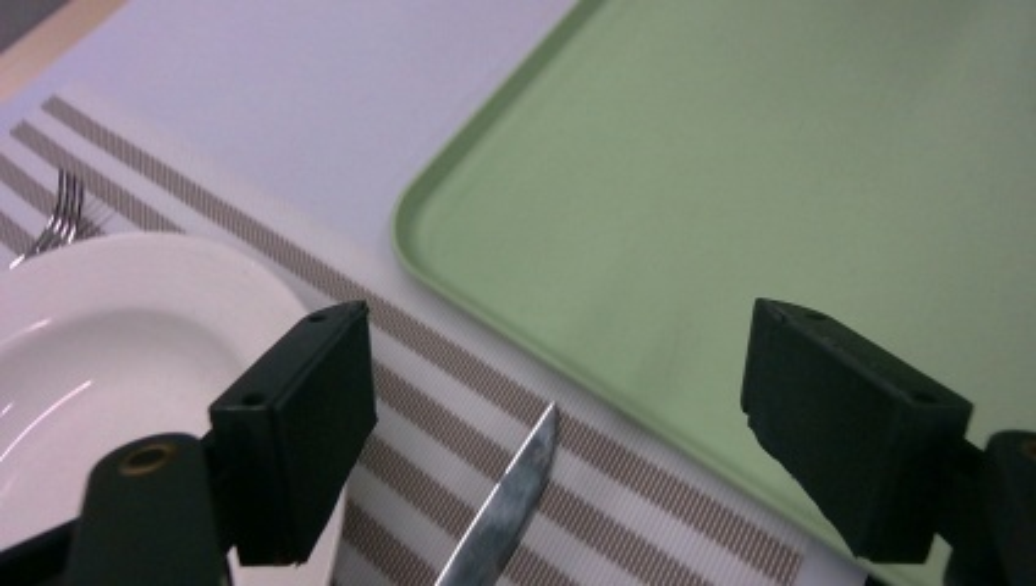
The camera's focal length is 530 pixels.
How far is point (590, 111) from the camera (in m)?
0.260
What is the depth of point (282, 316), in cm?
20.0
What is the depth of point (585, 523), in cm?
17.6
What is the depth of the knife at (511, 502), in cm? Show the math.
Physical size ≈ 1.6 cm
Edge pixels: (492, 491), (531, 515)
Size in pixels = √((531 - 492)² + (515 - 491)²) = 46 px
Distance = focal length × physical size / size in pixels = 530 × 1.6 / 46 = 18.4 cm
